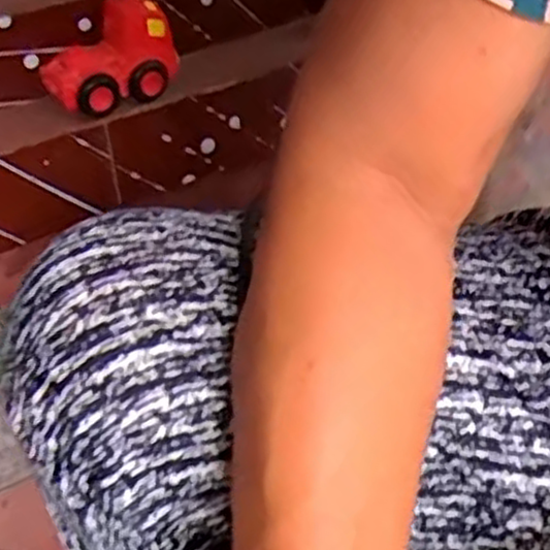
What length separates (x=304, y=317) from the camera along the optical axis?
27.4cm

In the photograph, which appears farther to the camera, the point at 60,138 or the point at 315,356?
the point at 60,138

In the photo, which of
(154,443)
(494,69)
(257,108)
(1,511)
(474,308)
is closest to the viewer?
(494,69)

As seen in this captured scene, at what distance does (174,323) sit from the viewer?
12.66 inches

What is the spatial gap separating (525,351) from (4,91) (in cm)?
43.5

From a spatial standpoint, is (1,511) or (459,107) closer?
(459,107)

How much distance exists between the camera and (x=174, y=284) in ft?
1.077

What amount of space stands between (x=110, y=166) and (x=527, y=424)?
0.388 m

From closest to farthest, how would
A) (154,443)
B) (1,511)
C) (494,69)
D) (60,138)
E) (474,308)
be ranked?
(494,69) < (154,443) < (474,308) < (60,138) < (1,511)

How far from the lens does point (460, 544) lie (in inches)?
13.57

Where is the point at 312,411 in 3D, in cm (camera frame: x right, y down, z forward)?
(1.2, 4.5, 26.4)

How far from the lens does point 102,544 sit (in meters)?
0.348

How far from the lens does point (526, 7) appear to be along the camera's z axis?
0.234m

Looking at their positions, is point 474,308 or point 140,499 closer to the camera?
point 140,499

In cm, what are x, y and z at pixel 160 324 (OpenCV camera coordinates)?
(-4.6, 2.0, 32.1)

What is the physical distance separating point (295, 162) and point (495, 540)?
0.189 metres

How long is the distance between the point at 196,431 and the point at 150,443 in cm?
1.9

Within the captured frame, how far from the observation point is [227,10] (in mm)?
690

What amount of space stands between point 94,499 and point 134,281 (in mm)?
91

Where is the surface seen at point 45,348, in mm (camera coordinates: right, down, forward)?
(-93, 30, 320)

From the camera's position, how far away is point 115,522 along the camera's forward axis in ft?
1.081

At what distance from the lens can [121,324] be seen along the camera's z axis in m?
0.318

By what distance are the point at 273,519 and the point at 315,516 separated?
0.046 ft
